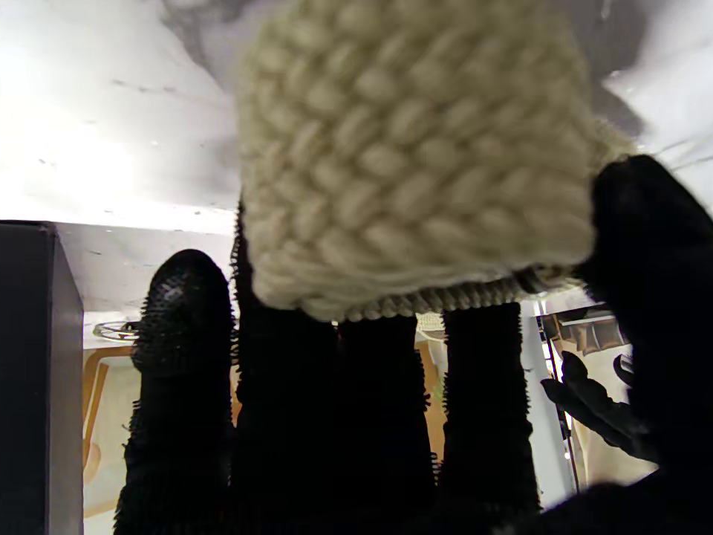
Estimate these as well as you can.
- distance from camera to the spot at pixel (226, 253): 18.3 cm
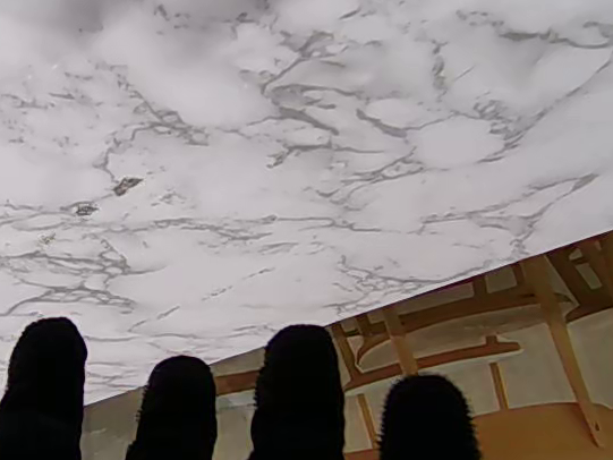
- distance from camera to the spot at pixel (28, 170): 22.5 cm
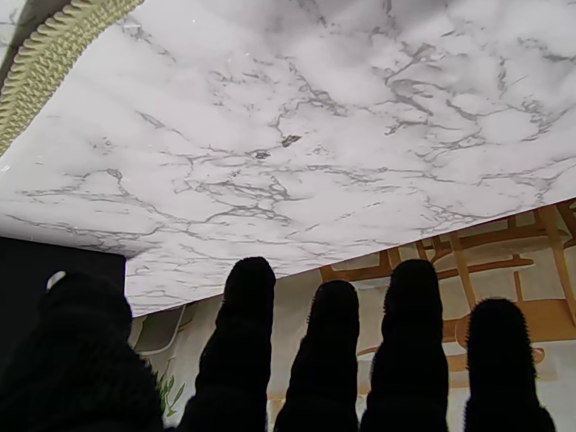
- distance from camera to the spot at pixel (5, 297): 35.9 cm
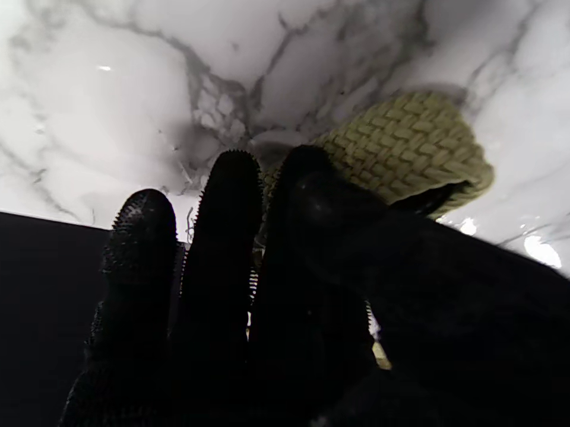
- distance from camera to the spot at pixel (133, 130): 11.0 cm
